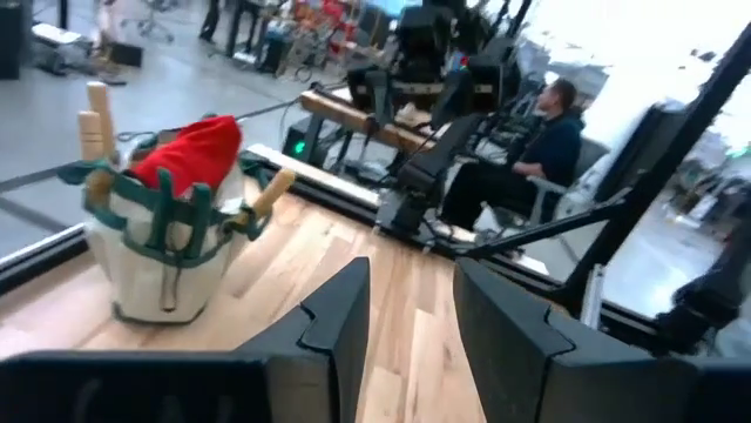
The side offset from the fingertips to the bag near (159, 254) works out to 20.7 centimetres left.
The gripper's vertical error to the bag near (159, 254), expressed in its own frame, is 9.3 centimetres down.
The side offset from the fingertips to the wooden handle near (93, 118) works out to 28.3 centimetres left.
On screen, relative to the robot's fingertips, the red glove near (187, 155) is higher.
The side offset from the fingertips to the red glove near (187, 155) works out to 20.7 centimetres left.
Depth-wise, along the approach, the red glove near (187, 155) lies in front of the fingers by 28.7 centimetres.
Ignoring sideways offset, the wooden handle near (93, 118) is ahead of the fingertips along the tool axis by 27.1 centimetres.
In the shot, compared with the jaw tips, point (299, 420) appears lower.
